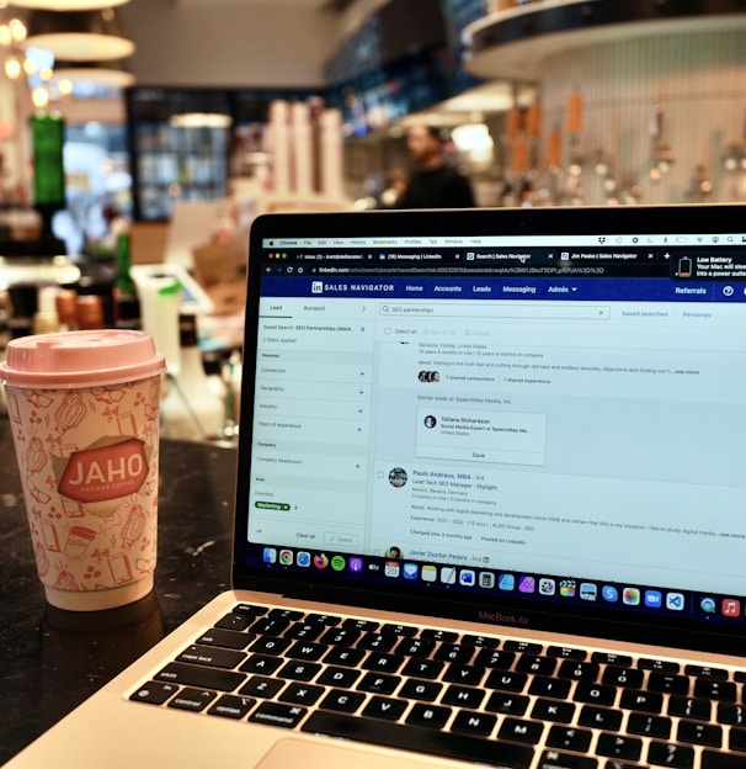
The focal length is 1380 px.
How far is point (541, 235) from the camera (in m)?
0.63
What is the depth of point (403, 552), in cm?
63.6
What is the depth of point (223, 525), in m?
0.78
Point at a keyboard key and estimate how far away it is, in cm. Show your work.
Pixel: (420, 741)
Edge pixels: (307, 721), (531, 758)
Size in pixels = √((531 - 307)² + (758 - 721)²) = 227 px
True size ≈ 8.8 cm
Depth = focal length · true size / size in pixels = 1380 · 8.8 / 227 = 53.5 cm
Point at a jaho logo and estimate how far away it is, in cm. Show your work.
Pixel: (105, 472)
Edge pixels: (58, 487), (147, 459)
Size in pixels = √((147 - 58)² + (487 - 459)²) = 93 px
True size ≈ 4.3 cm
Depth = focal length · true size / size in pixels = 1380 · 4.3 / 93 = 63.8 cm
